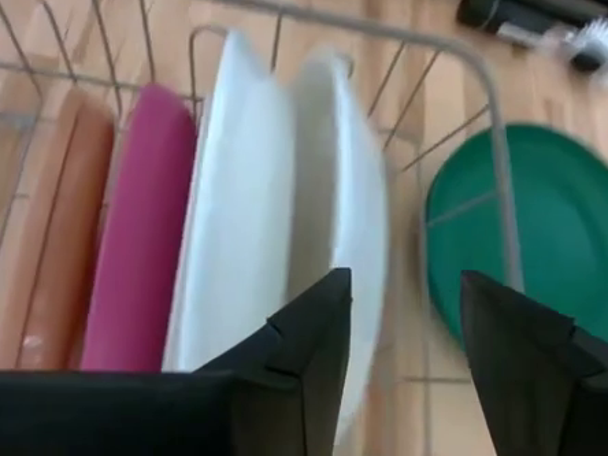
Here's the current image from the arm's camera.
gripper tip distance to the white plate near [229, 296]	5.3 centimetres
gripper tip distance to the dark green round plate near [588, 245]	39.3 centimetres
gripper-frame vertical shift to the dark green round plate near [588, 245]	12.5 centimetres down
